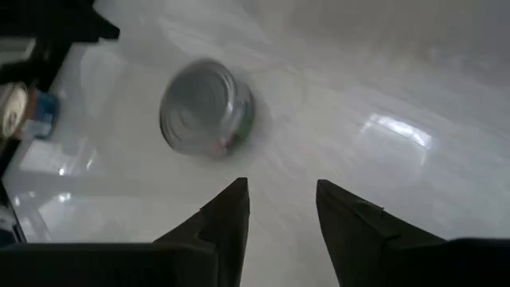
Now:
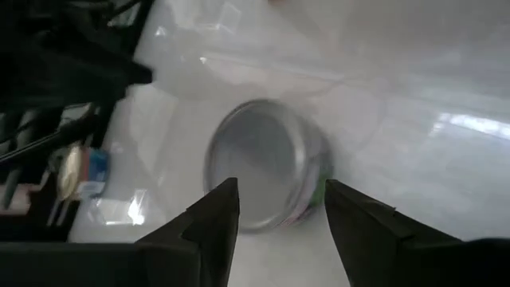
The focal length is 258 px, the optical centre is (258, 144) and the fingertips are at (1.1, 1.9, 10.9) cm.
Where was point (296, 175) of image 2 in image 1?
[227, 117]
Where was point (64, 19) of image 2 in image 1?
out of view
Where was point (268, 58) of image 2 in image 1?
[218, 36]
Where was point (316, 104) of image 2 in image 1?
[252, 78]
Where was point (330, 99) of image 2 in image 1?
[266, 78]
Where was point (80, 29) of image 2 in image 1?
out of view
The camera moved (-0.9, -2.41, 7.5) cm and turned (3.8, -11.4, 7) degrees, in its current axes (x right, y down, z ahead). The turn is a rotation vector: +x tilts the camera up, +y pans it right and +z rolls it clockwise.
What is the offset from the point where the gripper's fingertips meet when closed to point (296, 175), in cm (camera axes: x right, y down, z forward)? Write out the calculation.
Same point in image 1: (227, 117)
Lens distortion: small
Without the rotation = (227, 117) rotated by (-3.8, 11.4, -7) degrees = (276, 135)
Parallax in y = 135 - 175 = -40 px
Pixels from centre = 135 - 144 = -9 px
Depth = (focal length * move down - pixels from centre * move ahead) / parallax = (258 * (-2.41) - (-9) * 7.5) / (-40) = (-621.78 - (-67.5)) / (-40) = -554.28 / (-40) = 13.9 cm
Right of the camera = (x - centre x) * depth / focal length = (296 - 258) * 13.9 / 258 = 2.0 cm
Down from the camera = (y - centre y) * depth / focal length = (175 - 144) * 13.9 / 258 = 1.7 cm
From the fingertips = (right, down, depth) - fingertips = (2.0, 1.7, 13.9) - (1.1, 1.9, 10.9) = (0.9, -0.2, 3.0) cm
Between the fingers? no
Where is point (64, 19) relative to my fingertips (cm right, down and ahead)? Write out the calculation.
Same point in image 1: out of view, so can't triangulate
Depth by eye ~ 18.0 cm
Right of the camera ~ -13.7 cm
Down from the camera ~ -8.8 cm
From the fingertips = (right, down, depth) - fingertips = (-13.7, -8.8, 18.0) - (1.1, 1.9, 10.9) = (-14.8, -10.7, 7.1) cm
Between the fingers? no
